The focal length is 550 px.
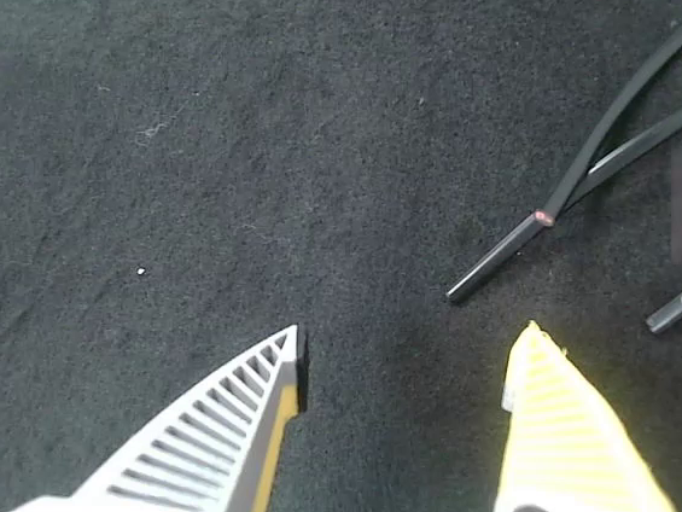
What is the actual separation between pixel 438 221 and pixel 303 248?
0.041 m

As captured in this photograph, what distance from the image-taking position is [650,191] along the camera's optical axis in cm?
14.7

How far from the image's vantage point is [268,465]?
0.100m

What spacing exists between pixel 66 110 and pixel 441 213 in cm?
14.4

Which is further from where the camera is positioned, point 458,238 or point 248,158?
point 248,158

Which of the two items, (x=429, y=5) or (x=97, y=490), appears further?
(x=429, y=5)

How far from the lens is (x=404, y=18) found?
0.178 metres

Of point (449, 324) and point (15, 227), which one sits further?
point (15, 227)

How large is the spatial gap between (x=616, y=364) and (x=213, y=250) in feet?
0.388

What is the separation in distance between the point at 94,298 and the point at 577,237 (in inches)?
5.88

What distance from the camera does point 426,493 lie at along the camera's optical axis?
5.57 inches

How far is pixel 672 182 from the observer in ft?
0.478

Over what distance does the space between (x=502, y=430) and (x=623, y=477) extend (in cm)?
6.0

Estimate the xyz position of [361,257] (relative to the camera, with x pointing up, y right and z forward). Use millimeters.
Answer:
(-1, 6, 161)

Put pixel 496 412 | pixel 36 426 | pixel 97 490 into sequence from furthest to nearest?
pixel 36 426 → pixel 496 412 → pixel 97 490

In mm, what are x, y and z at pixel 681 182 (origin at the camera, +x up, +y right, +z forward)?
(19, 88, 145)

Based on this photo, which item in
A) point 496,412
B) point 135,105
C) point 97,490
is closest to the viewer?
point 97,490

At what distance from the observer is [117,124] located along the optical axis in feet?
0.644

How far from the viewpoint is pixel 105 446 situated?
0.547 ft

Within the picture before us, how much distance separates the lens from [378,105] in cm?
17.2

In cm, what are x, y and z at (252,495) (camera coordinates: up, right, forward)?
(-4.0, -1.5, 9.1)

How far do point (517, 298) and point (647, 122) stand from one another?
0.196 ft

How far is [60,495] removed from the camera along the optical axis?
166 millimetres
